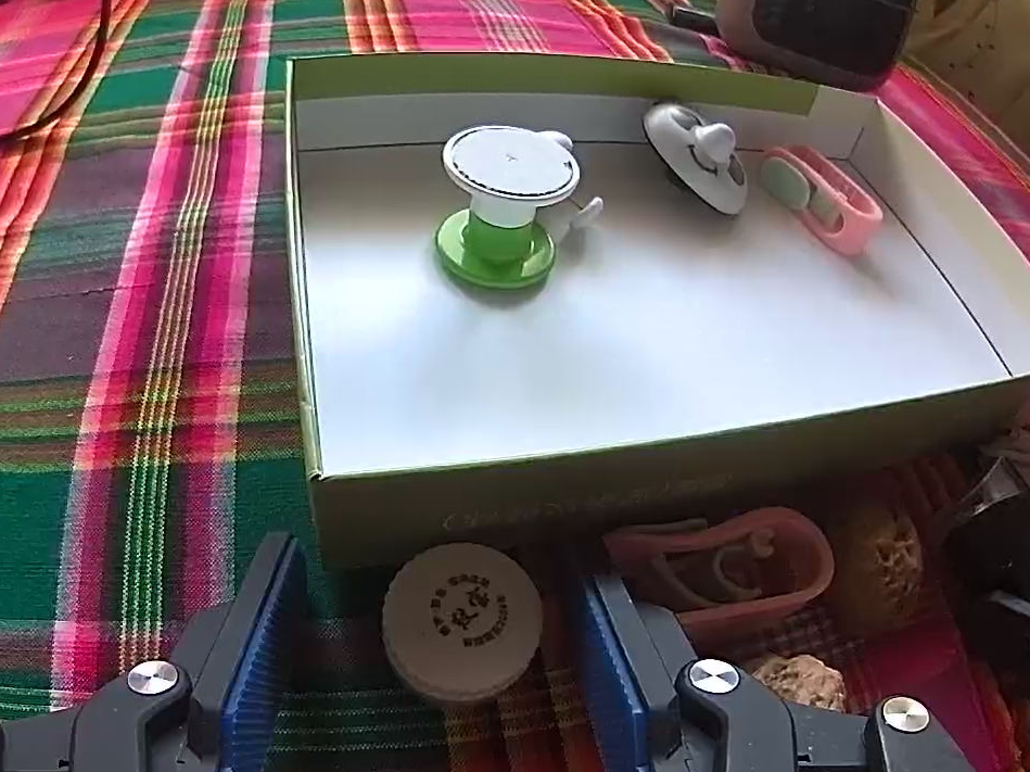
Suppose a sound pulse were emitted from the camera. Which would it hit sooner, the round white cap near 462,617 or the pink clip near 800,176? the round white cap
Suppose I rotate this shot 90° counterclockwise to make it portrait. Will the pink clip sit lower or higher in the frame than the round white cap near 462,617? higher
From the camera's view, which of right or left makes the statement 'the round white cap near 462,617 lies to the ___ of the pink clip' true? left
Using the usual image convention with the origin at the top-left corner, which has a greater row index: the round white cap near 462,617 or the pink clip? the round white cap
